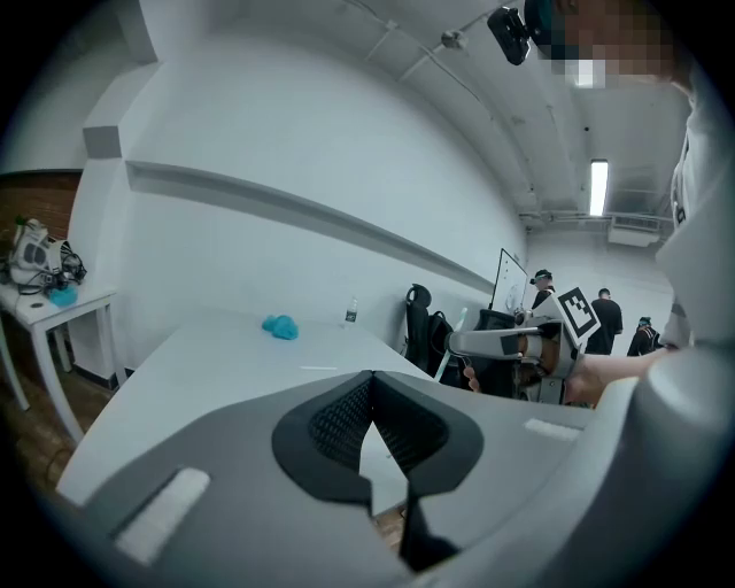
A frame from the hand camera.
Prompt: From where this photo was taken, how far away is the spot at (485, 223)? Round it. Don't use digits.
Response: One hundred ninety-six centimetres.

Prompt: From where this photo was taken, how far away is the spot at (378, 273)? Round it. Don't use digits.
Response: One hundred forty-two centimetres.

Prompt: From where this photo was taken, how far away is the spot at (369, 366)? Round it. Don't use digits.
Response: Sixty-six centimetres.

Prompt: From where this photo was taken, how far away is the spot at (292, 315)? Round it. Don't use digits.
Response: One hundred twelve centimetres.

